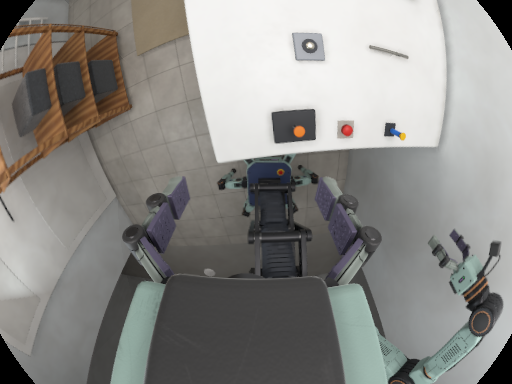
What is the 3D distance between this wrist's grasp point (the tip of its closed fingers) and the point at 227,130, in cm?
37.3

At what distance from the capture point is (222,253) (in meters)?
2.22

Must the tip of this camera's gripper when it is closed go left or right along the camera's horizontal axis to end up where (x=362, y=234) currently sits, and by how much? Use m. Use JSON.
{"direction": "right", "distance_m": 0.060}

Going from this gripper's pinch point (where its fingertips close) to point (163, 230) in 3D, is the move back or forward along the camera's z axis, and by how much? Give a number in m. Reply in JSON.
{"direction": "back", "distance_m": 0.042}

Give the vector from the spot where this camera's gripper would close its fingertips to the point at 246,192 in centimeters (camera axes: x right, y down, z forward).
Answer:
(-8.7, 0.8, 152.1)

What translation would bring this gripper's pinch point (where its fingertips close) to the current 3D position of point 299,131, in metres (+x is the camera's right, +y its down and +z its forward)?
(0.108, -0.142, 0.259)

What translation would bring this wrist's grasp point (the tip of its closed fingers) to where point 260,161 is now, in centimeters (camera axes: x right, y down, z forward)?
(3.3, -20.2, 103.8)

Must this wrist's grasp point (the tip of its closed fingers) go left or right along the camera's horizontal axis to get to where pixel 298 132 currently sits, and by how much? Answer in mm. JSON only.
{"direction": "right", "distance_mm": 106}

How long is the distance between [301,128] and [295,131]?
0.02 meters

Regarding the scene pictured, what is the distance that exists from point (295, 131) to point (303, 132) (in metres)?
0.02

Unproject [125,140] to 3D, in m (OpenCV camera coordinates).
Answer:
(-1.243, -0.491, 1.309)

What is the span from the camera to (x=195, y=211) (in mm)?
1797

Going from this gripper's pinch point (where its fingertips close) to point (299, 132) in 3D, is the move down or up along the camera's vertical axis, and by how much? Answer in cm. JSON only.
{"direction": "up", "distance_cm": 14.0}

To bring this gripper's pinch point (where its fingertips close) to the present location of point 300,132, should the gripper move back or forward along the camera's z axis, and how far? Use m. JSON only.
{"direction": "forward", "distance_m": 0.261}

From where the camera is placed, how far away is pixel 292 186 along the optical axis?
3.180 feet

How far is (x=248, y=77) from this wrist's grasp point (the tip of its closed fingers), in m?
0.38

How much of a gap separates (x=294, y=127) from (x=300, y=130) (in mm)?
31

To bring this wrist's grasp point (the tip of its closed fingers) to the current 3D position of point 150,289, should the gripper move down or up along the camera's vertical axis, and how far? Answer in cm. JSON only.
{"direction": "down", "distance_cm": 3.5}

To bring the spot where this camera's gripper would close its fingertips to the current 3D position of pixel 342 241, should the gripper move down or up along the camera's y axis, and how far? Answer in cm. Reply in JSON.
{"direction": "down", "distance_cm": 3.3}

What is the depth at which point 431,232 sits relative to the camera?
1.736 ft
